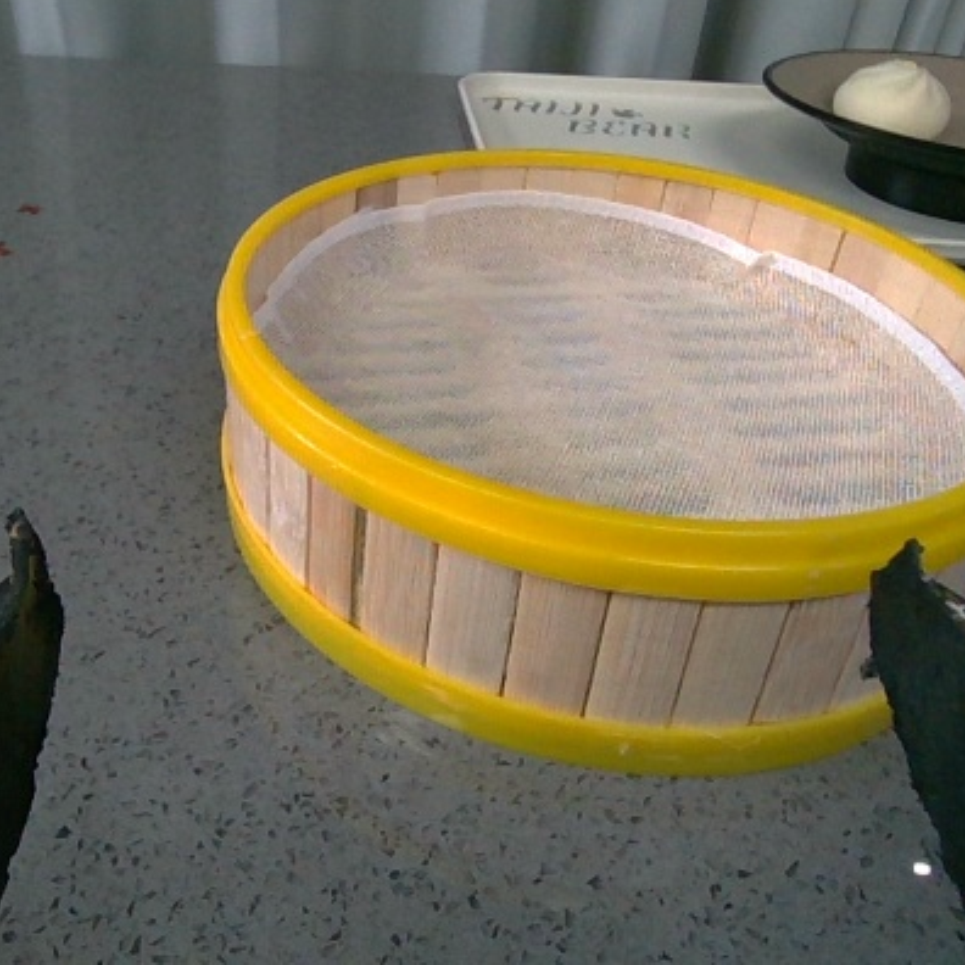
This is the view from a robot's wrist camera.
comparing the yellow-rimmed wooden steamer basket seen at (622,637) and the cream-white bun, the one that's actually smaller is the cream-white bun.
Vertical direction of the white tray seen at (715,125) from the yellow-rimmed wooden steamer basket seen at (622,637) in the frame: up
Compared with the yellow-rimmed wooden steamer basket seen at (622,637), the white tray seen at (715,125) is, in distance from the camera, farther.
